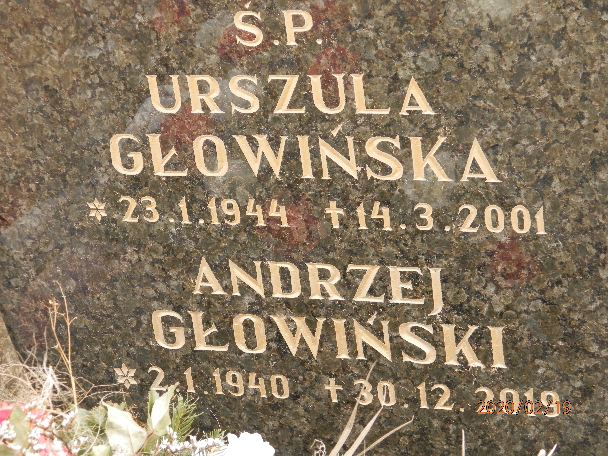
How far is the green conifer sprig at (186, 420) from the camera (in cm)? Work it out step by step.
Opposite edges: (197, 399), (177, 438)
Physical size ≈ 5.0 cm
Size in the image = √((197 - 177)² + (438 - 399)²) = 44 px
Focal length ≈ 1860 px
Depth = focal length · physical size / size in the image = 1860 · 5.0 / 44 = 211.4 cm
